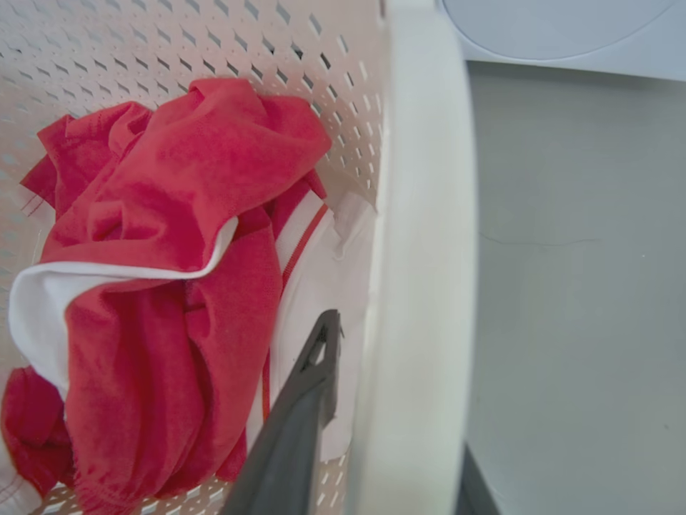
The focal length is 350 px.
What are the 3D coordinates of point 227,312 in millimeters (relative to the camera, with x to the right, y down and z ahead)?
(-37, 18, 115)

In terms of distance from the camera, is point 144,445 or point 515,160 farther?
point 515,160

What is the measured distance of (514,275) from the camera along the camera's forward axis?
0.173 meters

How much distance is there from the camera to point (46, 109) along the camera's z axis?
17.9 cm

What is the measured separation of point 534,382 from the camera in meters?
0.167

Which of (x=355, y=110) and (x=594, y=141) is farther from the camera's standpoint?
(x=594, y=141)

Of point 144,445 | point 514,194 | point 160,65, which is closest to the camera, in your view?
point 144,445

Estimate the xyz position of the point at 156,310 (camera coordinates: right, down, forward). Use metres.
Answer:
(-0.059, 0.017, 0.114)

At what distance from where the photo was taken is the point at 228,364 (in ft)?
0.380

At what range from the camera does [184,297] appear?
0.118 m

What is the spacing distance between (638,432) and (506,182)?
134 millimetres

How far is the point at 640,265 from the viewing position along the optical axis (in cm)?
16.2

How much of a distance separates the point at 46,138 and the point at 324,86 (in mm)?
149

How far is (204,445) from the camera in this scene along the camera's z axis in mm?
124

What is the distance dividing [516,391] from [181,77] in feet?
0.677

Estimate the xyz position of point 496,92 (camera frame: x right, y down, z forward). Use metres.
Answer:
(0.084, -0.090, 0.189)

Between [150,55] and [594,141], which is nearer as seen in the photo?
[150,55]

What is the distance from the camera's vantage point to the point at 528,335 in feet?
0.554

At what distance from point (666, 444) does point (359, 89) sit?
0.684 ft

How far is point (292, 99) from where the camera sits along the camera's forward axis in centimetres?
13.5

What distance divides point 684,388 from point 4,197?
1.232 feet

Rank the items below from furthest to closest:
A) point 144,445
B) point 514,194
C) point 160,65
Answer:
1. point 514,194
2. point 160,65
3. point 144,445

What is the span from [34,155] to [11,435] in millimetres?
159
